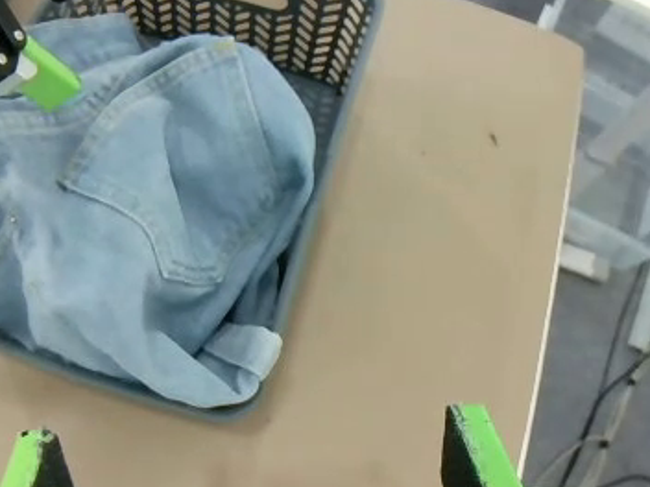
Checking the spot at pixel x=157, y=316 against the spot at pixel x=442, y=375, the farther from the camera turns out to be the spot at pixel x=442, y=375.
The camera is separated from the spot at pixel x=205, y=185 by 36.3 cm.
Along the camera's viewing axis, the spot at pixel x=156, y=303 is 31.6 cm out.
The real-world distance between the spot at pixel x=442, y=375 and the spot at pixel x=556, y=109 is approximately 25.9 cm.
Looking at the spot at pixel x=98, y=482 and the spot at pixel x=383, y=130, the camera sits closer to the spot at pixel x=98, y=482.
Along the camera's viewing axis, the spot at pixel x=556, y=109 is 55.7 cm out.
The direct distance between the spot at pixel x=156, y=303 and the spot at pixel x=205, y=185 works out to 7.8 cm.
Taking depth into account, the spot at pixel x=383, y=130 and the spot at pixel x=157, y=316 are 27.8 cm apart.
